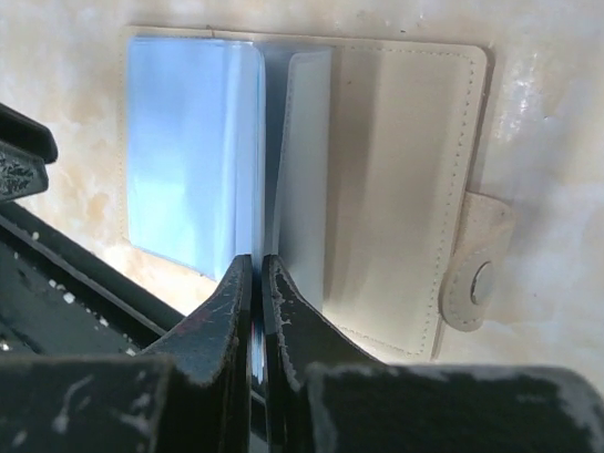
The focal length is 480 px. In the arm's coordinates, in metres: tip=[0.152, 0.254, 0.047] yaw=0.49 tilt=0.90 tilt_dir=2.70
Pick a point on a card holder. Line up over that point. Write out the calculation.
Card holder: at (418, 236)
Where the gripper would land: (303, 246)
Gap right in the picture ~ 0.036 m
Gap up in the picture ~ 0.007 m
Picture right, in the arm's axes = (cos(yaw), sin(yaw)) = (cos(0.49), sin(0.49)) = (0.882, 0.471)
Picture up, in the arm's axes = (-sin(yaw), cos(yaw)) = (-0.471, 0.882)
Move = gap right * picture right + gap up * picture up = 0.036 * (0.882, 0.471) + 0.007 * (-0.471, 0.882) = (0.028, 0.023) m
Goal = tip + move = (0.152, 0.254) + (0.028, 0.023) = (0.180, 0.277) m
Distance to move = sqrt(0.028**2 + 0.023**2) = 0.036 m
Lined up to begin with (within 0.02 m)? 0.036 >= 0.02, so no
